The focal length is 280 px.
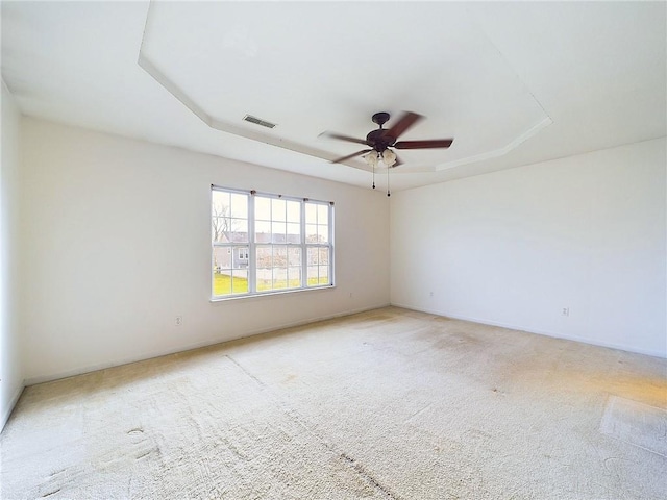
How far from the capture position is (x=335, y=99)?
8.39 ft

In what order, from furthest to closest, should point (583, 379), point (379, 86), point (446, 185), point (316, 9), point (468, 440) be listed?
point (446, 185), point (583, 379), point (379, 86), point (468, 440), point (316, 9)

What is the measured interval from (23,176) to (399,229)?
5.74 m

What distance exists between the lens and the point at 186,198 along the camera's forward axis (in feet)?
11.9

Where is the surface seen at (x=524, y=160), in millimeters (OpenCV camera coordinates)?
(2901, -1352, 4195)

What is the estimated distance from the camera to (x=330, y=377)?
2.83m

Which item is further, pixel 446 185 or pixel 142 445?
pixel 446 185

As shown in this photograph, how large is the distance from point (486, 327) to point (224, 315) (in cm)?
420

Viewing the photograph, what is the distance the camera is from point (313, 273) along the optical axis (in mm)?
5082

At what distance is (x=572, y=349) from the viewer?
3639mm

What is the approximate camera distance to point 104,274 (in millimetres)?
3072

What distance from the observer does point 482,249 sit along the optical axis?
4.96 m

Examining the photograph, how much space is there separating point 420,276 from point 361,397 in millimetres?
3851

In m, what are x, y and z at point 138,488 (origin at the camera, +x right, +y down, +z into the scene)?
(-1.07, 1.31, 1.52)

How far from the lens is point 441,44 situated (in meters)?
1.86

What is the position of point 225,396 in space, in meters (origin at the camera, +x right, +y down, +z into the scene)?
(-0.96, 1.30, 2.46)

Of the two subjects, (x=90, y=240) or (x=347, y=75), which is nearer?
(x=347, y=75)

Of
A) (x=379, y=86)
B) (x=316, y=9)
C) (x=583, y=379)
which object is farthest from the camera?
(x=583, y=379)

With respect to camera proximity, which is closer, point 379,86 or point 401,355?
point 379,86

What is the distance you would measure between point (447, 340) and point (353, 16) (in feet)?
12.7

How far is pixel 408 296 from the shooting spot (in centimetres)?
609

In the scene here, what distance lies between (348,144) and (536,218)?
3.20 metres

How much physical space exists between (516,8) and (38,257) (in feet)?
14.3
